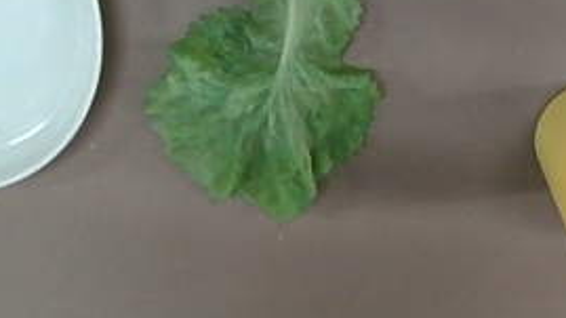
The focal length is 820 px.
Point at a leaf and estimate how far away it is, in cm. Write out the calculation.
Position in the image: (259, 108)
Edge pixels: (216, 12), (361, 146)
Span in pixels = √((361 − 216)² + (146 − 12)²) = 197 px
Physical span ≈ 11.0 cm
Depth = focal length × physical span / span in pixels = 820 × 11.0 / 197 = 45.8 cm
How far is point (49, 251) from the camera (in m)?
0.502
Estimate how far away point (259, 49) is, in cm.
44.5
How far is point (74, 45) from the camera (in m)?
0.440
